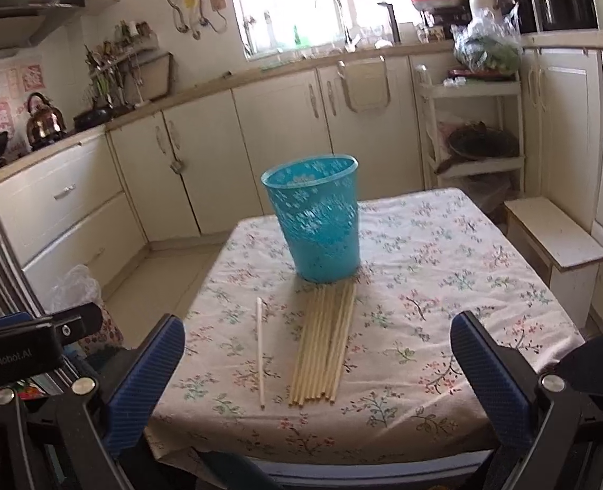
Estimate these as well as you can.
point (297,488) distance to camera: 55.1 cm.
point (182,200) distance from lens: 155.1 cm.
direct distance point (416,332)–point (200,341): 27.7 cm.
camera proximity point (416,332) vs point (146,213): Point (416,332).
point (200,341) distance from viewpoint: 41.2 cm.
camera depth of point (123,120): 136.9 cm.
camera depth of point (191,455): 33.4 cm.
